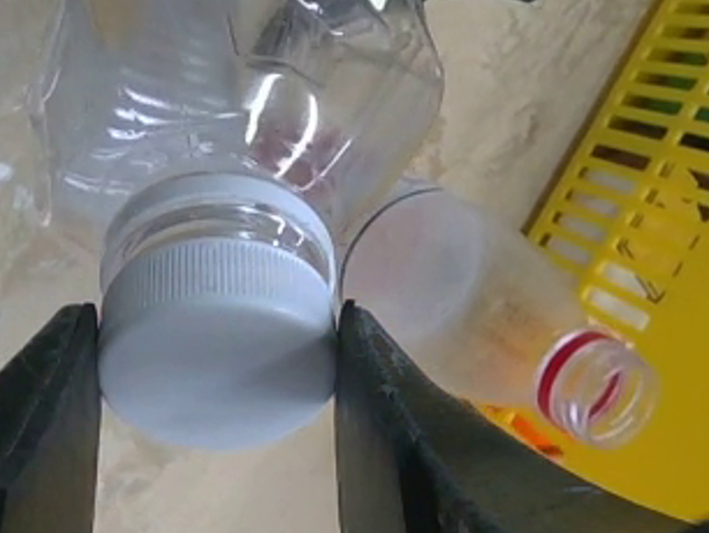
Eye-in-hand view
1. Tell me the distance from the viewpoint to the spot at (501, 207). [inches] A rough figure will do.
21 in
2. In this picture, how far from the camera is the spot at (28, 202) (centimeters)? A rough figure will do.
39 cm
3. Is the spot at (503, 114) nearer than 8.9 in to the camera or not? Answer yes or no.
No
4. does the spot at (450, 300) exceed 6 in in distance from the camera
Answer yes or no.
Yes
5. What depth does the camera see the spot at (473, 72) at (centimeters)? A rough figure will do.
49 cm
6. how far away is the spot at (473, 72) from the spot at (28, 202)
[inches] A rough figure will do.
10 in
